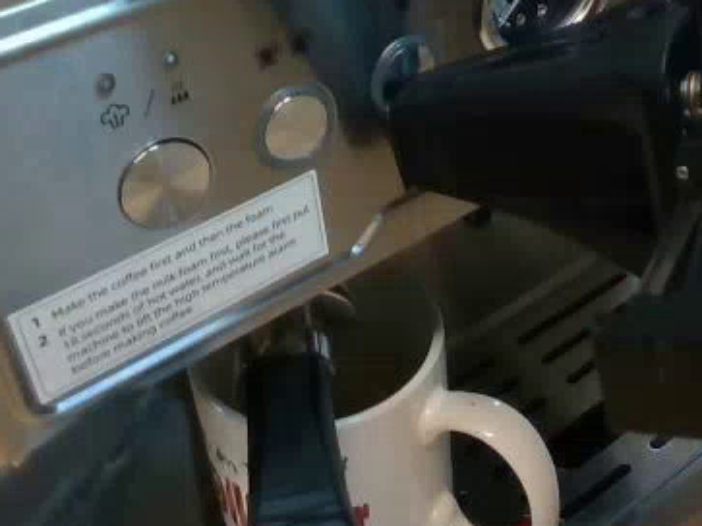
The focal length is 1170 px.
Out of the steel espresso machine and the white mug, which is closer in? the steel espresso machine
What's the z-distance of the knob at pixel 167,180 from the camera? 23.1 cm
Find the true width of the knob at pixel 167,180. 1.8 cm
